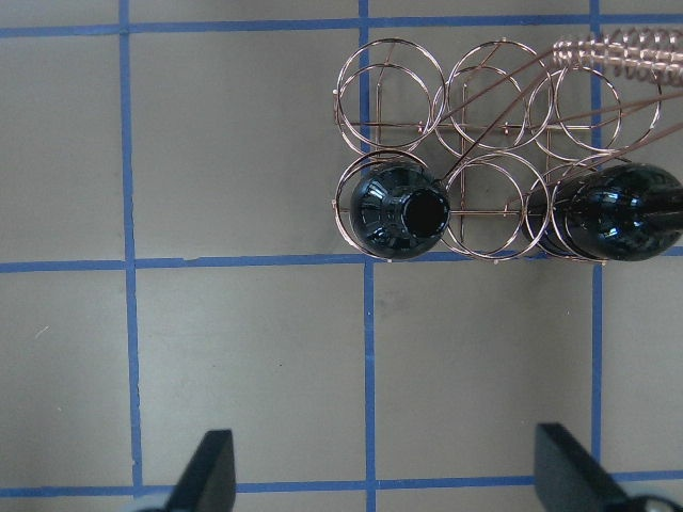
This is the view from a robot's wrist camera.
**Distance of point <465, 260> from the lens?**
50.8 cm.

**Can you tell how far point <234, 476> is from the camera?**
14.7 cm.

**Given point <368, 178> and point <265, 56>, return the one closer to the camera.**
Point <368, 178>.

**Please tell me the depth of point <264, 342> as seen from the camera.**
51.0 cm.

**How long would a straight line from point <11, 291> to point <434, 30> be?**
50.9 cm.

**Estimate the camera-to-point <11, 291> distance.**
50.5 cm.

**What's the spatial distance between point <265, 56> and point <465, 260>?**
29.1 cm.

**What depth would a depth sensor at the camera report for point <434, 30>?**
49.9 cm.

